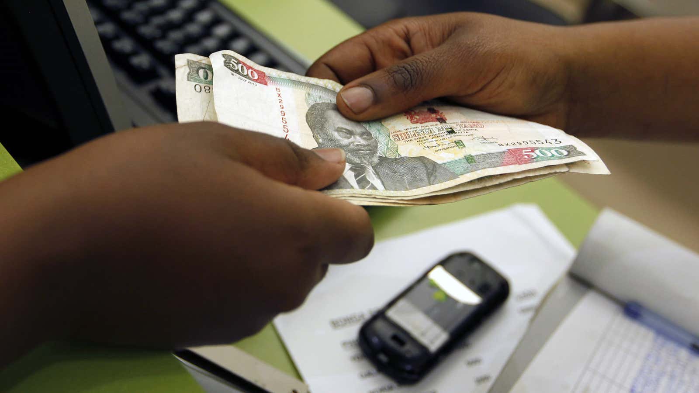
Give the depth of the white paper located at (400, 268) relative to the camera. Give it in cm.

Close to 42.7 cm.

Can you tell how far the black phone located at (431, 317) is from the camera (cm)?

Roughly 38.0 cm from the viewpoint.

